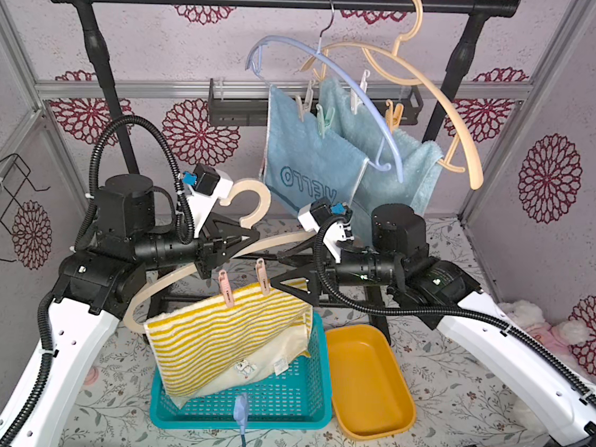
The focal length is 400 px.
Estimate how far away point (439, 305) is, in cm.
49.4
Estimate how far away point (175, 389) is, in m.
0.756
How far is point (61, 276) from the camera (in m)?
0.452
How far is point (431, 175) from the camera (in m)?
0.641
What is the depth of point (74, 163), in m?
1.111
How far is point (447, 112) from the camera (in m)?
0.564
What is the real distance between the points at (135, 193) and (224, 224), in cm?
14.6
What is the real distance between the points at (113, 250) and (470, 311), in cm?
44.5
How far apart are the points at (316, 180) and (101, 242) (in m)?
0.440
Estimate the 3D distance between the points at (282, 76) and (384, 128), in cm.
44.6
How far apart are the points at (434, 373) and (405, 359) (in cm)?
7.1
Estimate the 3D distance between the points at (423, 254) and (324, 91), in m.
0.397
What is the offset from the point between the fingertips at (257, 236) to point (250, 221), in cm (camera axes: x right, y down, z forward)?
-0.9, -2.1, -1.6
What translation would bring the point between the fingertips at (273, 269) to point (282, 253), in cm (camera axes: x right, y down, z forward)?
1.5, -2.5, 2.0
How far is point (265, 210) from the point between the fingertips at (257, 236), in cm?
4.5
